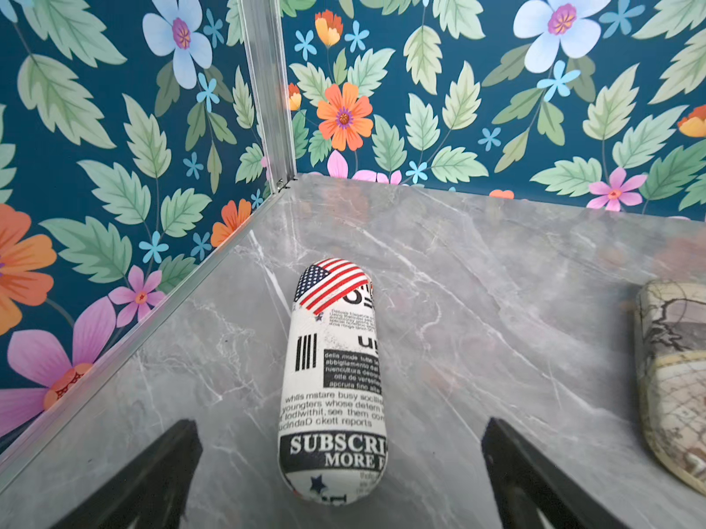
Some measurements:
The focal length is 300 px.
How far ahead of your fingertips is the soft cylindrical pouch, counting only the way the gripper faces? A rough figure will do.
66 millimetres

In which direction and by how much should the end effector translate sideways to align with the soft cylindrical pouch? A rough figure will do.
Left by 7 millimetres

